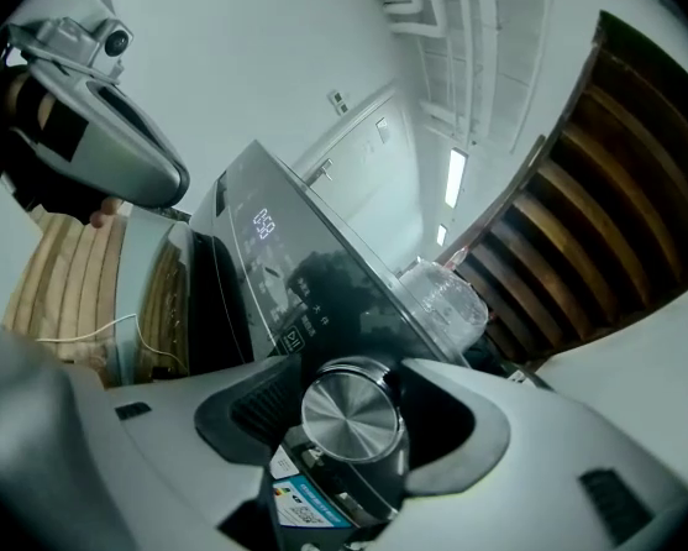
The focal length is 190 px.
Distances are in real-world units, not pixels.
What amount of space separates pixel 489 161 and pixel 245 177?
8.178 feet

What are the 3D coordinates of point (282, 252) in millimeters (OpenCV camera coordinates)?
(-53, -19, 155)

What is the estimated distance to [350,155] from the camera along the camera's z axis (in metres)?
1.611

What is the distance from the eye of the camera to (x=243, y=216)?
20.2 centimetres

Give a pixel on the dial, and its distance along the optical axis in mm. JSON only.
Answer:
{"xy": [348, 418], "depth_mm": 100}

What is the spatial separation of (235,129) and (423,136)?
209.9 cm

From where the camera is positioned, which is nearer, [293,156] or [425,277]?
[425,277]

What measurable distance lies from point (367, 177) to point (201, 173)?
1.637 metres

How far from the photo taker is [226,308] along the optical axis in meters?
0.171

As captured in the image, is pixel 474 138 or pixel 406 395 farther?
pixel 474 138

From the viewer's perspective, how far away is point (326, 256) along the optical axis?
135 mm

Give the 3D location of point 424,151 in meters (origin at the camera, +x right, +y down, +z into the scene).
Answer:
(1.077, -1.667, 2.100)

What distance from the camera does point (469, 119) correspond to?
1.127 metres

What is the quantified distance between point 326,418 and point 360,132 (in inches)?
77.38

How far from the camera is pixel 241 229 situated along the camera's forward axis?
19.6 centimetres

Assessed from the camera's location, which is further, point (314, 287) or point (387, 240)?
point (387, 240)

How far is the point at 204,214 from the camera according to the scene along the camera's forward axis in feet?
0.944

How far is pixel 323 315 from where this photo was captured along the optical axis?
12.5cm
